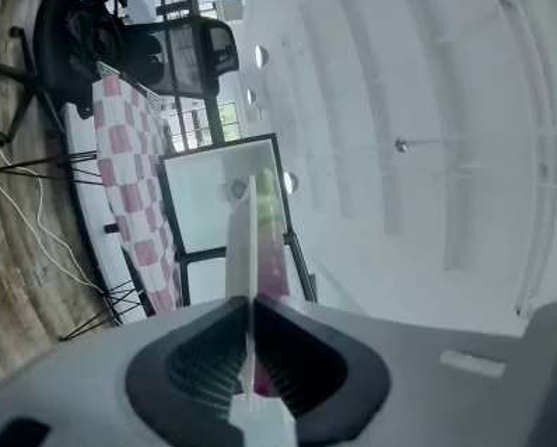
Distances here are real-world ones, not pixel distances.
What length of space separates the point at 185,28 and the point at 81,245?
4.934 ft

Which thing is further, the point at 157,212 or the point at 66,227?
the point at 66,227

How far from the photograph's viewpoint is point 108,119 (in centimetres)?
45.2

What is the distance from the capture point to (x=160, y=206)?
0.728 meters

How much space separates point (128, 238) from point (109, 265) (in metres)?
0.999

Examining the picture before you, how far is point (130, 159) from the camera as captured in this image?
522mm

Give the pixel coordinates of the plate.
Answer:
(241, 245)

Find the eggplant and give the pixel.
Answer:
(270, 245)

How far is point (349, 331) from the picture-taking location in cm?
7.9

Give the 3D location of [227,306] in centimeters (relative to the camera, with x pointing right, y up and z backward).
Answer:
(-2.3, -4.0, -9.8)

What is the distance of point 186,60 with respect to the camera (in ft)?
2.815

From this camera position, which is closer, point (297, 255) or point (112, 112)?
point (112, 112)

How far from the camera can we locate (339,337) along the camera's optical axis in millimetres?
75

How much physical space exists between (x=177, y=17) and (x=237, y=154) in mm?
944

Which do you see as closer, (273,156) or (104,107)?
(104,107)

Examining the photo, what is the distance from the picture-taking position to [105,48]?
0.521m

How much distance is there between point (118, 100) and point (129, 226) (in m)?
0.402

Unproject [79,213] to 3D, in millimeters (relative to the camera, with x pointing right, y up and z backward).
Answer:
(-1258, 26, -987)

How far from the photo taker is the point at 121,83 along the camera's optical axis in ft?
1.519
